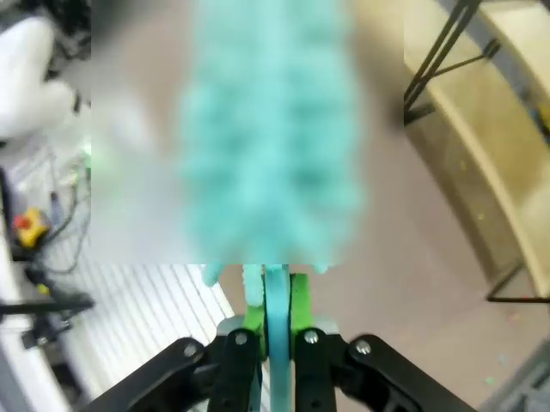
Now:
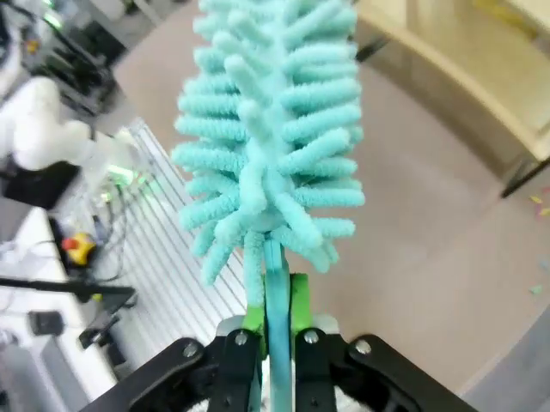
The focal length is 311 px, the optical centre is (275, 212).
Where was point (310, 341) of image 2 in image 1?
on the gripper
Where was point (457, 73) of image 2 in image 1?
[506, 196]
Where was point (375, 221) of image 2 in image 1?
[376, 300]
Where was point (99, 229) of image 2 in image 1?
[55, 210]
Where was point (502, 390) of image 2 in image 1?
out of view
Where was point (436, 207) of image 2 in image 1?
[432, 297]
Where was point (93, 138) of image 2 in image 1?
[75, 111]
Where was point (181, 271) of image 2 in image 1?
[146, 286]
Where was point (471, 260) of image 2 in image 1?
[448, 349]
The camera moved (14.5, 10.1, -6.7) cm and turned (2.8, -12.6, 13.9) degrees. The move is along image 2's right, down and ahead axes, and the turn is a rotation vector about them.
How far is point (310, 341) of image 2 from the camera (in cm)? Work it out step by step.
Same point in image 1: it moves with the camera, so can't triangulate
Estimated depth ~ 9.9 cm
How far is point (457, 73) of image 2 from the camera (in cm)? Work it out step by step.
Same point in image 1: (506, 196)
Lens distortion: too large to triangulate
Estimated depth ~ 36.2 cm
